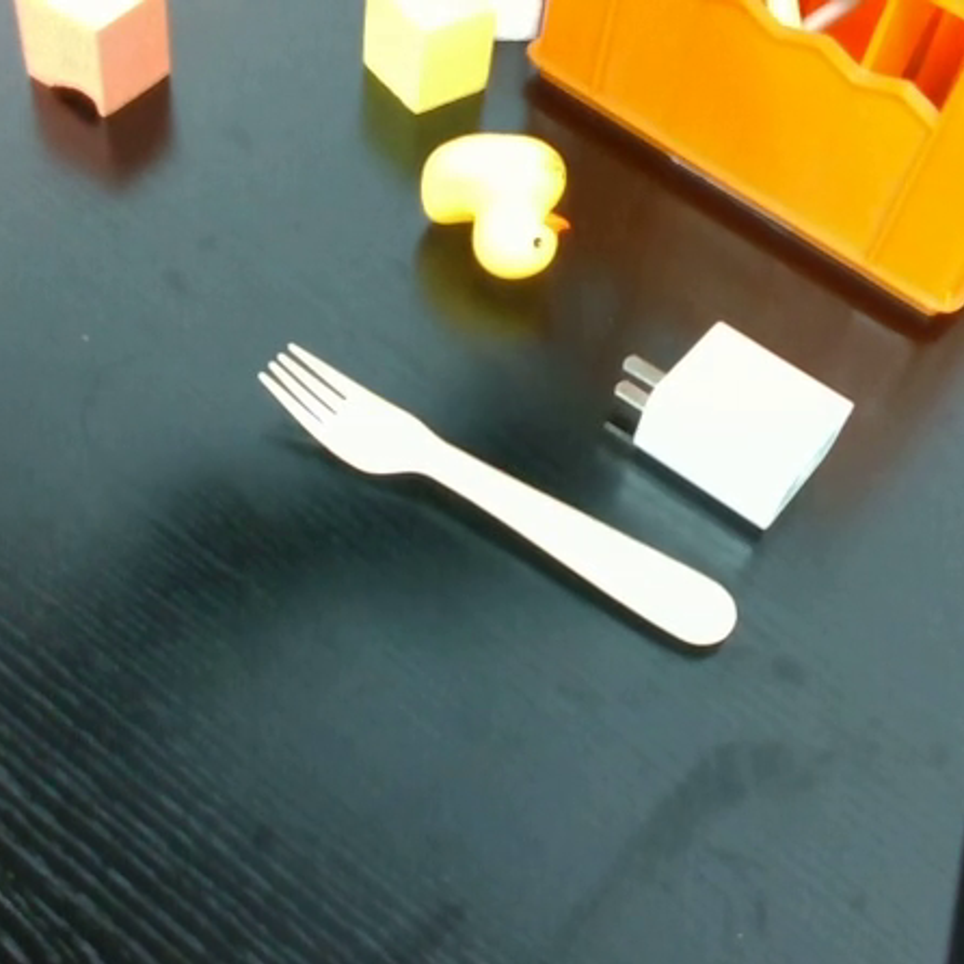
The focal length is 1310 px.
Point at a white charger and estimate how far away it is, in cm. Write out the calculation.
Position in the image: (735, 420)
Edges: (680, 477), (764, 349)
Size in pixels = √((764 - 680)² + (477 - 349)²) = 153 px
True size ≈ 4.9 cm
Distance from the camera = focal length · true size / size in pixels = 1310 · 4.9 / 153 = 42.0 cm
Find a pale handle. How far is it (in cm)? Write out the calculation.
Position in the image: (692, 606)
Edges: (431, 458), (731, 630)
Size in pixels = √((731 - 431)² + (630 - 458)²) = 346 px
True size ≈ 10.6 cm
Distance from the camera = focal length · true size / size in pixels = 1310 · 10.6 / 346 = 40.1 cm
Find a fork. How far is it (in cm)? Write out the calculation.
Position in the image: (375, 437)
Edges: (265, 372), (730, 635)
Size in pixels = √((730 - 265)² + (635 - 372)²) = 534 px
True size ≈ 16.8 cm
Distance from the camera = focal length · true size / size in pixels = 1310 · 16.8 / 534 = 41.2 cm
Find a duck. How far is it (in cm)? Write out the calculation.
Position in the image: (493, 182)
Edges: (496, 135), (496, 275)
Size in pixels = 275 - 135 = 140 px
True size ≈ 4.6 cm
Distance from the camera = focal length · true size / size in pixels = 1310 · 4.6 / 140 = 43.0 cm
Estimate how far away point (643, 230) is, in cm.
48.8
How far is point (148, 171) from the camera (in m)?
0.46
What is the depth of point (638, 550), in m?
0.40
